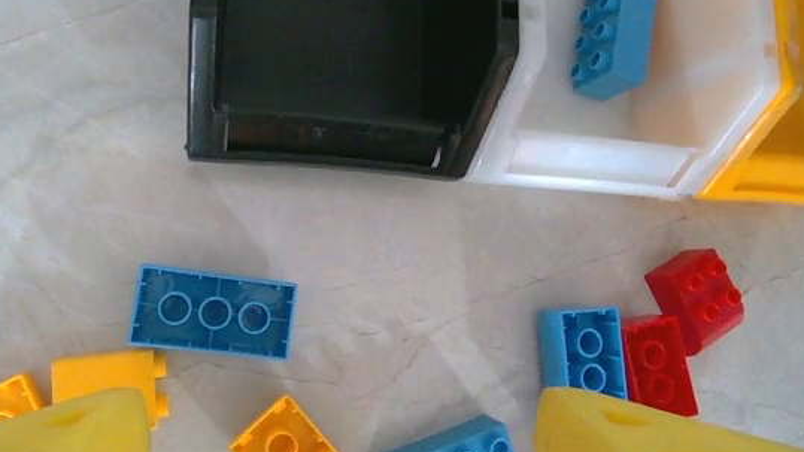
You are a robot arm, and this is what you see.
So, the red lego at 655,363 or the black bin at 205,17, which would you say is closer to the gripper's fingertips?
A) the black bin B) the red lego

A)

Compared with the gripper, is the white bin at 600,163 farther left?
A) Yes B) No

B)

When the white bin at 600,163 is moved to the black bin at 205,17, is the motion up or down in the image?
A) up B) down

A)

